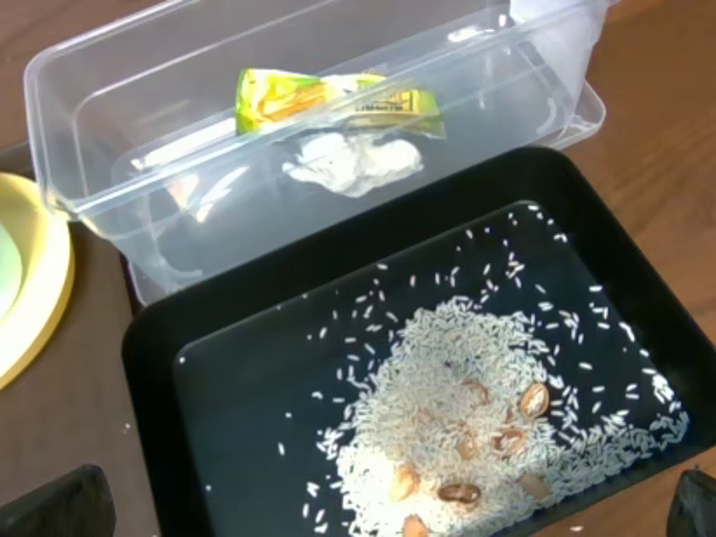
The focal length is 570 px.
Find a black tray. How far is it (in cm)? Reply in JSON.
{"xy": [227, 356], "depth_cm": 32.9}
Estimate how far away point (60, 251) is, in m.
0.361
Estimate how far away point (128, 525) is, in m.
0.295
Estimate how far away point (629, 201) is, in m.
0.339
